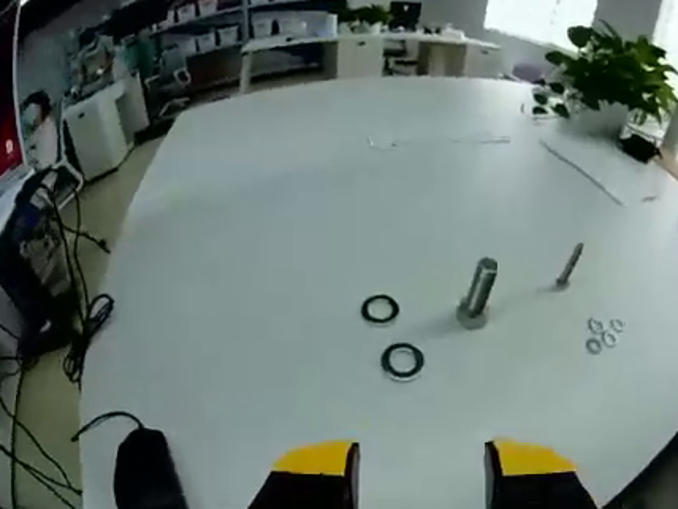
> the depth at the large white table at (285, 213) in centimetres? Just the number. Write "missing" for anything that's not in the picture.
44.2
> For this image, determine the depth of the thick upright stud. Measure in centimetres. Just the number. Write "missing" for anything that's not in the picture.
26.6
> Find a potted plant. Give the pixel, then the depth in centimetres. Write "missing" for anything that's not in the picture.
(612, 73), 58.4 centimetres
